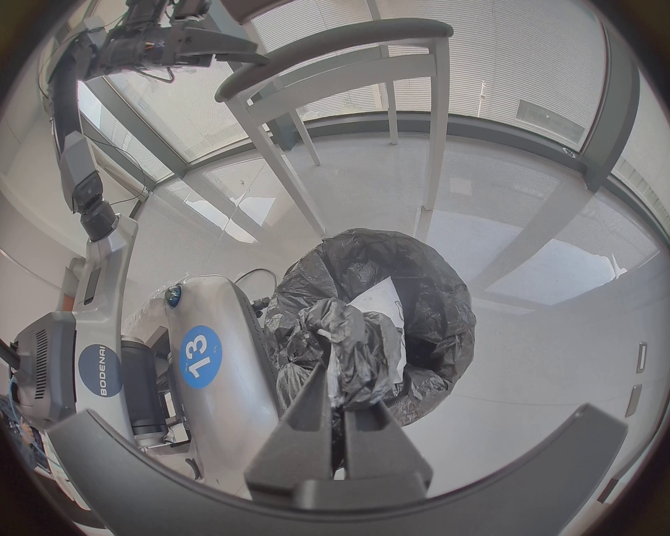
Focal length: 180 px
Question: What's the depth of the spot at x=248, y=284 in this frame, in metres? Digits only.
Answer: 0.567

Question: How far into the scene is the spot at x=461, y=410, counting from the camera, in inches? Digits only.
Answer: 10.7

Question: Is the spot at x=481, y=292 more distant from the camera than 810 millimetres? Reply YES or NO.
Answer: NO.

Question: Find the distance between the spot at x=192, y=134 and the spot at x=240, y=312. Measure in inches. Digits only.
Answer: 64.1

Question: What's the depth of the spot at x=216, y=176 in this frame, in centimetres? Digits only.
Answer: 99.8

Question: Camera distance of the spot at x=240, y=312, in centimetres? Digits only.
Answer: 27.4

